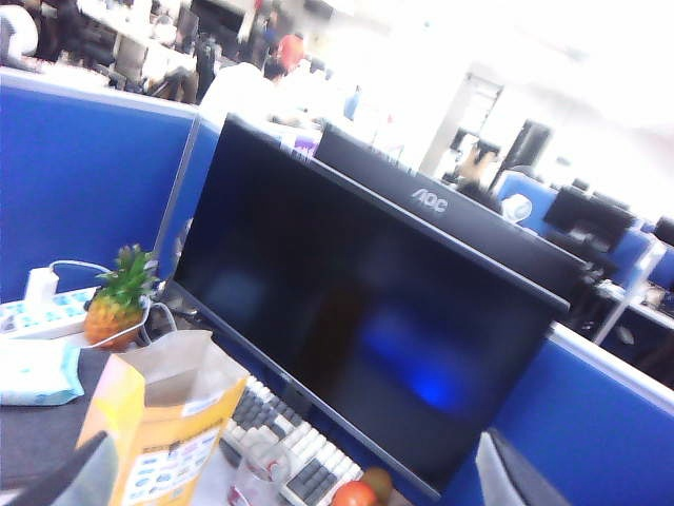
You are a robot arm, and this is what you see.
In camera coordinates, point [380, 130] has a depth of 196 inches.
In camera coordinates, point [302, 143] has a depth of 58 inches.
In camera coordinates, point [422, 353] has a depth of 28 inches.
